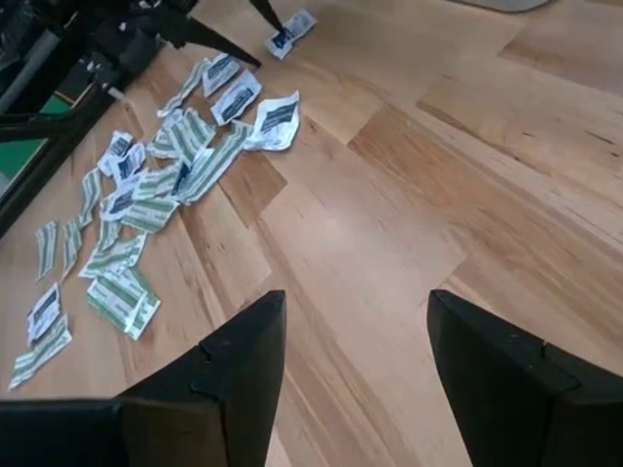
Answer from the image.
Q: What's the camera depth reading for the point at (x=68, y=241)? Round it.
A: Approximately 48 cm
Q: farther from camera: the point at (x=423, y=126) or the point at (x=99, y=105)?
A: The point at (x=99, y=105)
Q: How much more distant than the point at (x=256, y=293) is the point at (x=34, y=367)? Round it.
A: Approximately 13 cm
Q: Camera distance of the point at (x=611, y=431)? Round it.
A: Approximately 5 cm
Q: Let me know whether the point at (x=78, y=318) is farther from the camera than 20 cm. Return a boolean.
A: True
